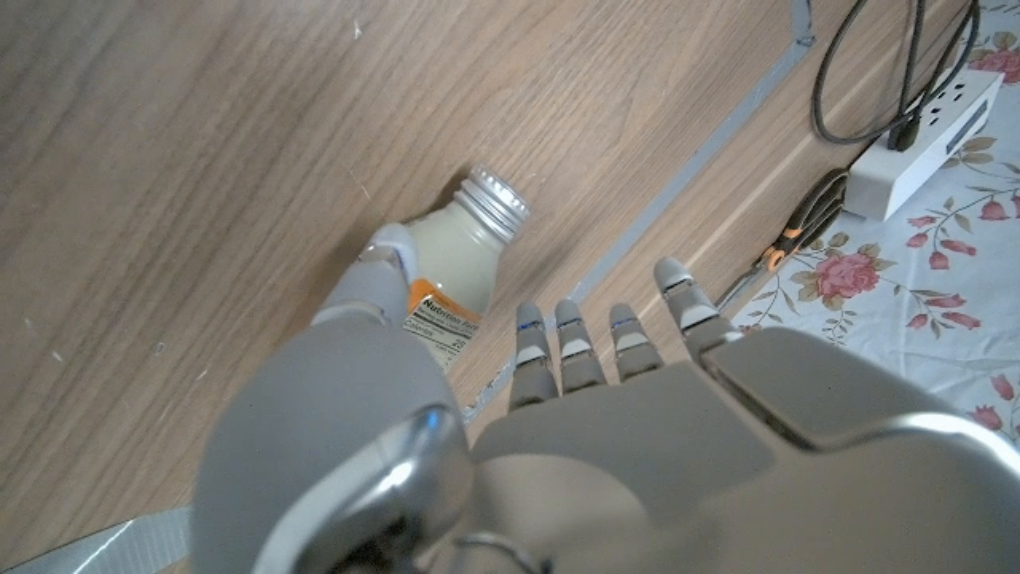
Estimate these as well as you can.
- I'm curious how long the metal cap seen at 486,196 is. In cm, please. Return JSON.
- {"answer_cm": 3.5}
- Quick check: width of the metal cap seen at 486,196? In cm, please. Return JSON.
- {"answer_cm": 2.1}
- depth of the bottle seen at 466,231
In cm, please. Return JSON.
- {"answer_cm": 17.6}
